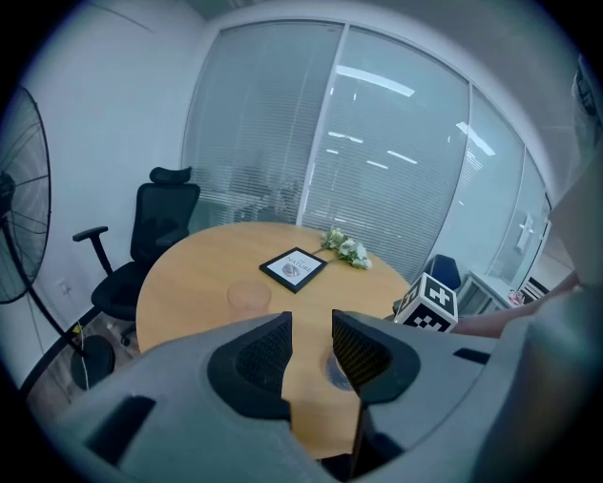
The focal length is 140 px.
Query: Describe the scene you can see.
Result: You are above a round wooden table in an office-like room, with your gripper jaws in the foreground. On the table are a black-framed picture, white flowers and see-through cups, and a black-and-white patterned cube is near the right side. A black office chair and a fan stand on the left, and glass partitions with blinds are behind the table.
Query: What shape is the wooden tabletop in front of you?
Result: Round
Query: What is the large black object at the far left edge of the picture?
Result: A fan
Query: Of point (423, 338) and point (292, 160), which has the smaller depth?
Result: point (423, 338)
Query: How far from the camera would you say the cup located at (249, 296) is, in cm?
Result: 23.7
